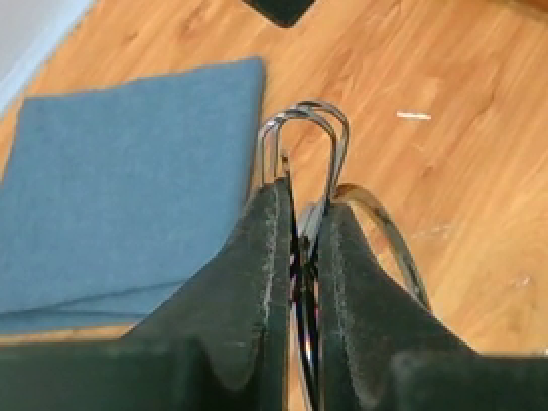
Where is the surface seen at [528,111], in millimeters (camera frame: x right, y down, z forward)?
(164, -60, 494)

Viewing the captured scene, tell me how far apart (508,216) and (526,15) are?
15.6 centimetres

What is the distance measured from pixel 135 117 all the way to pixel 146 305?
16.8 cm

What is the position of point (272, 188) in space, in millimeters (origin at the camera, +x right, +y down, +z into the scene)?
(0, -3, 144)

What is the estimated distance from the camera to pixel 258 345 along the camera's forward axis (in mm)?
79

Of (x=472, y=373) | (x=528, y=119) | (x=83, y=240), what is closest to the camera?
(x=472, y=373)

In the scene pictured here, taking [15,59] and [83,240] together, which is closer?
[83,240]

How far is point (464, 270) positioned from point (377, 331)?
0.40 m

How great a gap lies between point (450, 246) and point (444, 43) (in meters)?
0.16

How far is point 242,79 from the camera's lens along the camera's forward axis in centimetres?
61.5

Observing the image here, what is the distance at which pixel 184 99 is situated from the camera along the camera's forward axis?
2.074 ft

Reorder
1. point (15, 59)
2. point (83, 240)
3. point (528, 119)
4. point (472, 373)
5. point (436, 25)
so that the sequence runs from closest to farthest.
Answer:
point (472, 373) < point (528, 119) < point (436, 25) < point (83, 240) < point (15, 59)

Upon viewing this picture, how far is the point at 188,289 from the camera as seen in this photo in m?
0.10

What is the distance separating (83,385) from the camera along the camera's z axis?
34 millimetres

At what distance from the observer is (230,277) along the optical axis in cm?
10.1

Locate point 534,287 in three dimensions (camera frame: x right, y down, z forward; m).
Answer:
(0.146, 0.045, 0.442)

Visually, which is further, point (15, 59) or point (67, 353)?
point (15, 59)

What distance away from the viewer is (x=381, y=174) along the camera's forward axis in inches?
20.81

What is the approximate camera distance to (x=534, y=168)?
47.5cm

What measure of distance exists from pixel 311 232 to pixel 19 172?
0.60 metres

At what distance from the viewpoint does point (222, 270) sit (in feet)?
0.34

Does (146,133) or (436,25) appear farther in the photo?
(146,133)

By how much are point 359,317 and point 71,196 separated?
0.58 meters
